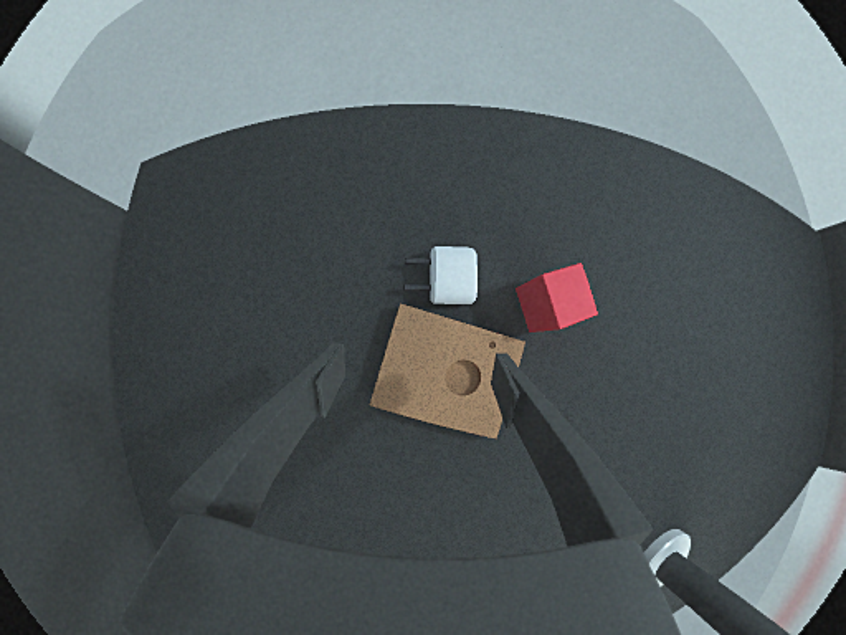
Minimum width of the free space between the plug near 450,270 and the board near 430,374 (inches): 0.3
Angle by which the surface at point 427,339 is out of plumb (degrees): 90
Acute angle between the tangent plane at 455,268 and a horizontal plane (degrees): 0
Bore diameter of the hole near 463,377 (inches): 1.0
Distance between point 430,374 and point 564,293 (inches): 4.1
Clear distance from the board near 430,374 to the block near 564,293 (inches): 0.5
